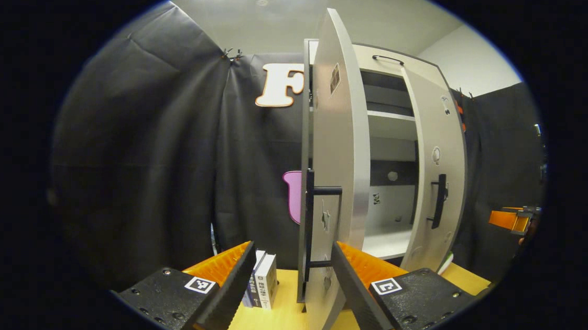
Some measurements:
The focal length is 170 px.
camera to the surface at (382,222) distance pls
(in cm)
60.4 cm.
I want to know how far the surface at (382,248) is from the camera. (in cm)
39.3 cm.
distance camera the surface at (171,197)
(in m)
0.448 m.
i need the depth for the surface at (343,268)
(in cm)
9.8 cm.
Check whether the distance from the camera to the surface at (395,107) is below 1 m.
Yes.
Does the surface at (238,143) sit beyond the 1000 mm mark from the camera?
No.
